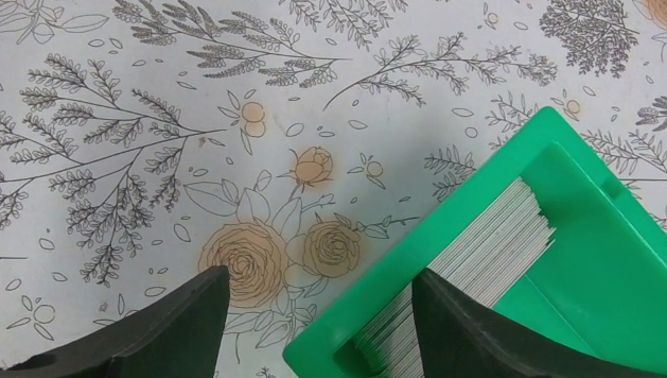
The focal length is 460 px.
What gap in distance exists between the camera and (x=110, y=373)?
0.220ft

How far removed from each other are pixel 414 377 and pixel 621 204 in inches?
3.62

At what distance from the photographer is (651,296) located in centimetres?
16.6

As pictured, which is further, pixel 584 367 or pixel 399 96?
pixel 399 96

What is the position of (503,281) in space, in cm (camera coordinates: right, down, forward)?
(6.2, 3.4, 16.6)

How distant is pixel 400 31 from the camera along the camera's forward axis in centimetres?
24.0

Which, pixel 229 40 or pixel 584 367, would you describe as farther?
pixel 229 40

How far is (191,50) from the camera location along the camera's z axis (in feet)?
0.72

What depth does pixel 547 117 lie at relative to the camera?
0.517 ft

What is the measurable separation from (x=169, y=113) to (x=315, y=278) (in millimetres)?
102

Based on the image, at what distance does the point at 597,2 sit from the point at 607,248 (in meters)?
0.17

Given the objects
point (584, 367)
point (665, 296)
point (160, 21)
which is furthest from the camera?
point (160, 21)

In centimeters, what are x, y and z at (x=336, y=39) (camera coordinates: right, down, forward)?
(0.1, -7.4, 23.3)

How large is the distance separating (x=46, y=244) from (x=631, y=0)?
0.33 meters

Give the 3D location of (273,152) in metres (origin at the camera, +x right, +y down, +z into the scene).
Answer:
(-0.029, -0.017, 0.216)

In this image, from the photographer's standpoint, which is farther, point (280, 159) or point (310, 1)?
point (310, 1)

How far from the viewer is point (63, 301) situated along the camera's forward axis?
187 millimetres

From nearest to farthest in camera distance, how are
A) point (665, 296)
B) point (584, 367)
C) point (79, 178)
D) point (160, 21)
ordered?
point (584, 367)
point (665, 296)
point (79, 178)
point (160, 21)

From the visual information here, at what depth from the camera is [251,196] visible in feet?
0.69

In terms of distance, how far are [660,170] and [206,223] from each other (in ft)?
0.79

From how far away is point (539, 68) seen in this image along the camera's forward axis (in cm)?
24.9

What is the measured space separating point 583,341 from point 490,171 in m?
0.12

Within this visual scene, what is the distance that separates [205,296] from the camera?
11.8 cm
